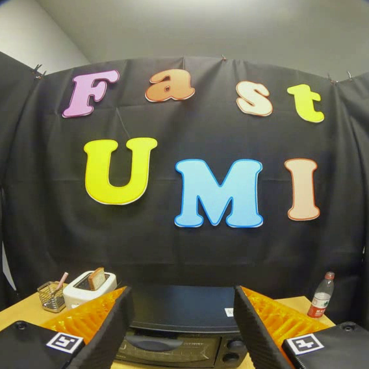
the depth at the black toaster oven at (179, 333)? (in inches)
The distance between the lens and the black toaster oven at (179, 333) is 11.5 inches.
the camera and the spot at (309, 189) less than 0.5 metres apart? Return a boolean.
false
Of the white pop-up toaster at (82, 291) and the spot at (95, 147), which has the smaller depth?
Looking at the white pop-up toaster at (82, 291) and the spot at (95, 147), what sits nearer the lens is the white pop-up toaster at (82, 291).
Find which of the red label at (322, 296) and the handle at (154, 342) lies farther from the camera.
Of the red label at (322, 296) and the handle at (154, 342), the one with the larger depth is the red label.
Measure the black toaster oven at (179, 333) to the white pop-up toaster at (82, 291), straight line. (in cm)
The white pop-up toaster at (82, 291) lies at a distance from the black toaster oven at (179, 333) of about 31.6 centimetres.
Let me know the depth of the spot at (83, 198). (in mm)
The spot at (83, 198) is at a depth of 809 millimetres.
